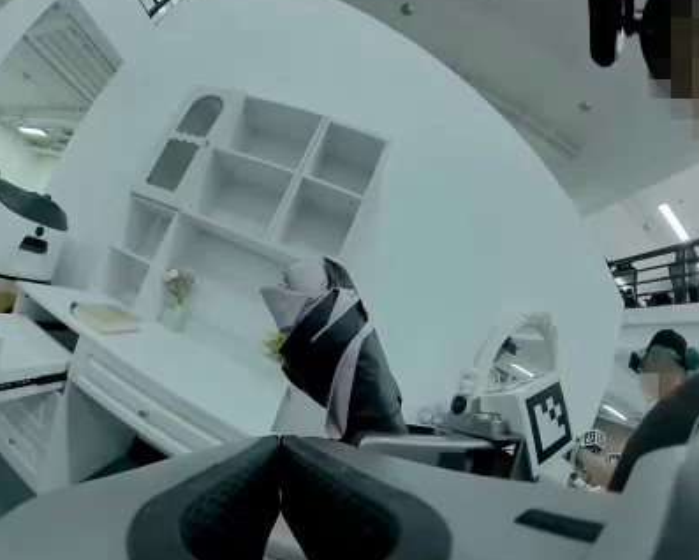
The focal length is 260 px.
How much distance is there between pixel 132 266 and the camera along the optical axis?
3.602ft

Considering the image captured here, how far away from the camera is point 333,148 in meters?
1.33

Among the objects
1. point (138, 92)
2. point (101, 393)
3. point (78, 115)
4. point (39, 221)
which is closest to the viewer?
point (101, 393)

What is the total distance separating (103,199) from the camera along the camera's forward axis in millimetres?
1167

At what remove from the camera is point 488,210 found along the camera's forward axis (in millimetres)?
1516

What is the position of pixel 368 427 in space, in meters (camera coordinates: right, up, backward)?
(0.019, -0.113, -0.192)

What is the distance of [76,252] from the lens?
1092mm

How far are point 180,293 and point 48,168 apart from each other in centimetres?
625.7

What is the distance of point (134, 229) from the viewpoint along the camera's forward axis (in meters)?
1.04

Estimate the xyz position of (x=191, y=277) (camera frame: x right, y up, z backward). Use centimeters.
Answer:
(-72.3, 2.5, -108.5)

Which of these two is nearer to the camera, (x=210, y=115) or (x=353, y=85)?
(x=210, y=115)

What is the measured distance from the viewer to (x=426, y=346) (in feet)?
4.34

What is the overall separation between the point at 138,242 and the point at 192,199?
41.0 cm

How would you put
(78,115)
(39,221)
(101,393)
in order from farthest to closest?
1. (78,115)
2. (39,221)
3. (101,393)

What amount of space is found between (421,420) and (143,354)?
127.1cm

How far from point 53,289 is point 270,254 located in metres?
0.94

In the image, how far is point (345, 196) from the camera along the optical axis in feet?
3.71

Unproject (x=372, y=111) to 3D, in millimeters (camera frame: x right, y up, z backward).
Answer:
(172, 988, -1496)

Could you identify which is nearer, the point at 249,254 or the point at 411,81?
the point at 249,254

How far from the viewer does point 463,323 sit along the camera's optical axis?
1377 mm

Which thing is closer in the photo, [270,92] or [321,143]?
[321,143]

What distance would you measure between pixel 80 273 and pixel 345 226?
159.2 centimetres

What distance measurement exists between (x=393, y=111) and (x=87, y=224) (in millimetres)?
1998
